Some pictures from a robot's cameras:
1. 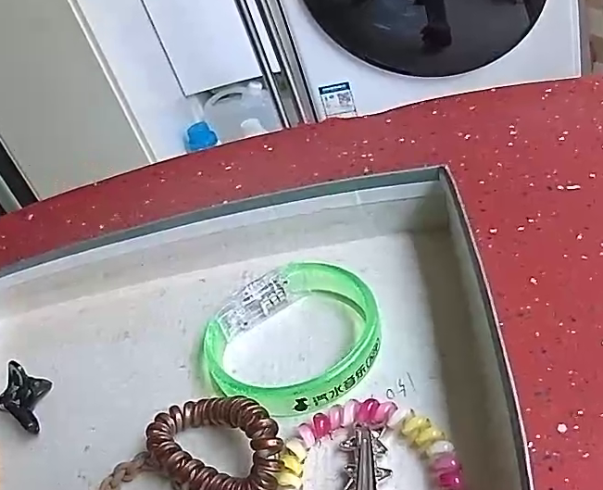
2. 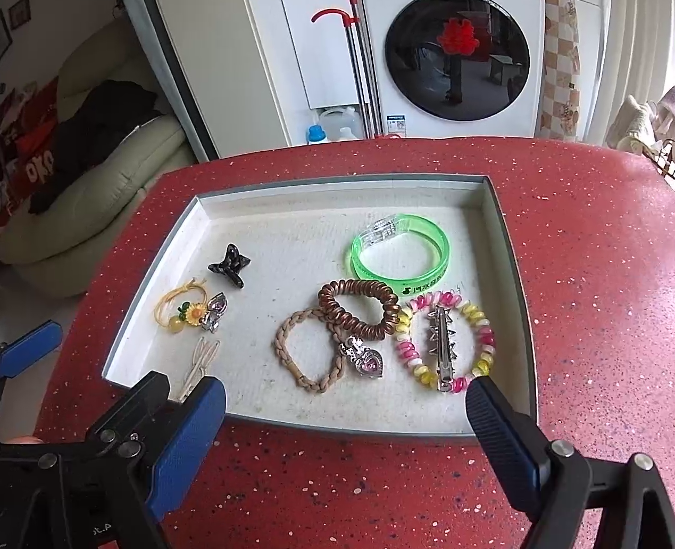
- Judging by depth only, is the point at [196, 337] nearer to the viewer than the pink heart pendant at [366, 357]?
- No
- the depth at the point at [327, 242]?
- 11.1 in
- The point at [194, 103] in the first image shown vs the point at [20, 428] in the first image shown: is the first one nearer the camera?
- No
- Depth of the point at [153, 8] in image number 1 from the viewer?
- 44.0 in
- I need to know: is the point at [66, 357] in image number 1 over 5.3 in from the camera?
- Yes
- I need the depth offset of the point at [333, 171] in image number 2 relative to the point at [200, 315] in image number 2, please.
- 4.6 in
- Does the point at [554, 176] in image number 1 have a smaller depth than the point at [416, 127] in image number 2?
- Yes
